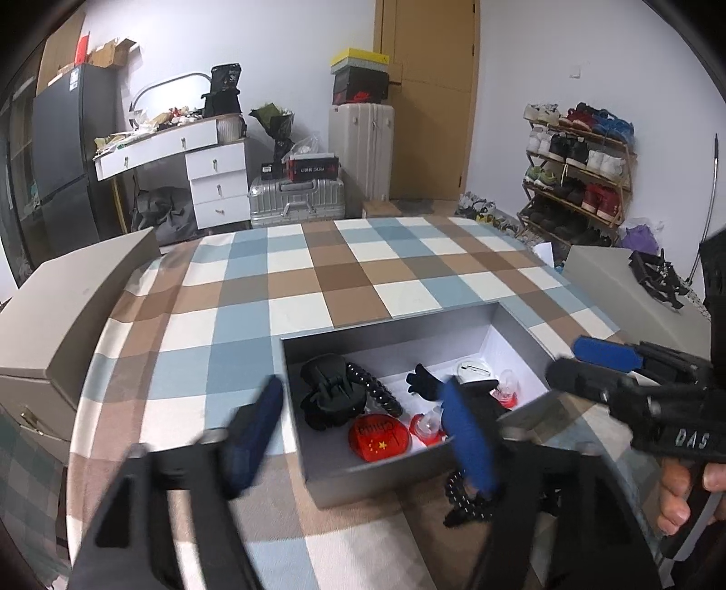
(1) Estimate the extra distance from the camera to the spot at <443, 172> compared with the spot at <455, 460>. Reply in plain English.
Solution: The depth of the spot at <443, 172> minus the depth of the spot at <455, 460> comes out to 1953 mm.
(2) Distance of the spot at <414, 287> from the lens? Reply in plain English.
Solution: The range from the camera to the spot at <414, 287> is 351 mm.
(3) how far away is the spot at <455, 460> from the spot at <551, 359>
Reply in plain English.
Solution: A straight line from the spot at <551, 359> to the spot at <455, 460> would be 101 mm long.
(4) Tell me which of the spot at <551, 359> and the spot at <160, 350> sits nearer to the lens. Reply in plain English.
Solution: Comparing how far the spot at <551, 359> and the spot at <160, 350> are from the camera, the nearer is the spot at <551, 359>.
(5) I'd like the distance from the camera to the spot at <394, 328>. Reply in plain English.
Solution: In this image, the depth of the spot at <394, 328> is roughly 201 mm.
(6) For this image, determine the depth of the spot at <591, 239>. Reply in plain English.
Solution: The distance between the lens and the spot at <591, 239> is 1124 mm.
